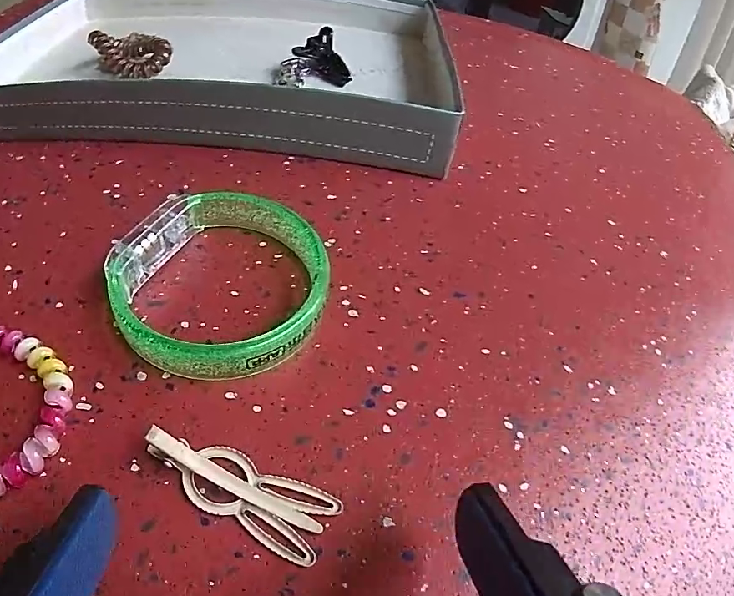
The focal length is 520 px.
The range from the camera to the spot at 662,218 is 27 cm.
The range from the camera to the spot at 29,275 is 16 cm.
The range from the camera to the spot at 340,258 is 19 cm.
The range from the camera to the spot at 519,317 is 19 cm.
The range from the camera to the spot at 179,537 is 12 cm.
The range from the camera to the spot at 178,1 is 35 cm.
